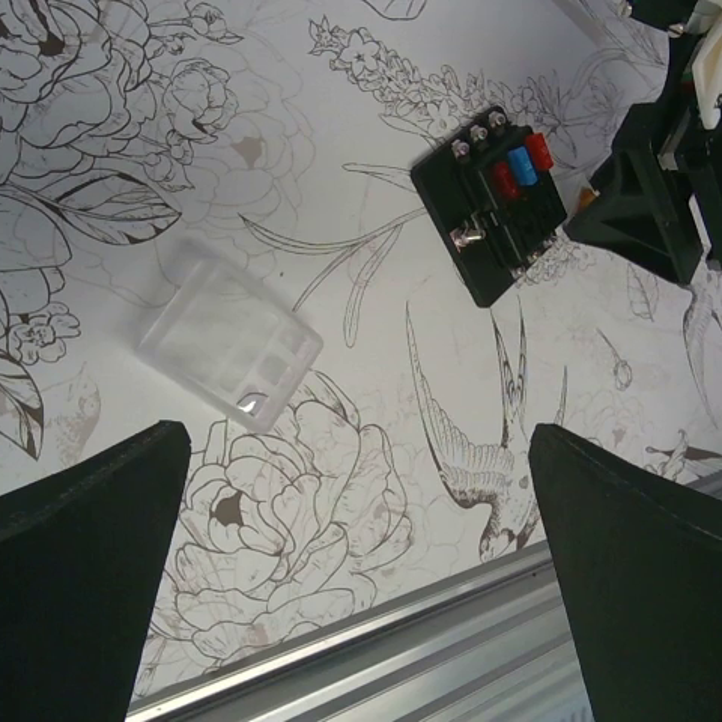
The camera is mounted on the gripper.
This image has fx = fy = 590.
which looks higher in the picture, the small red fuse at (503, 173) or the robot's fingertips the small red fuse at (503, 173)
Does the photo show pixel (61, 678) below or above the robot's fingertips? below
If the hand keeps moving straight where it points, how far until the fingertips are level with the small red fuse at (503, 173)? 170 millimetres
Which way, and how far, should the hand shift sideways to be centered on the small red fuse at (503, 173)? 73 millimetres right
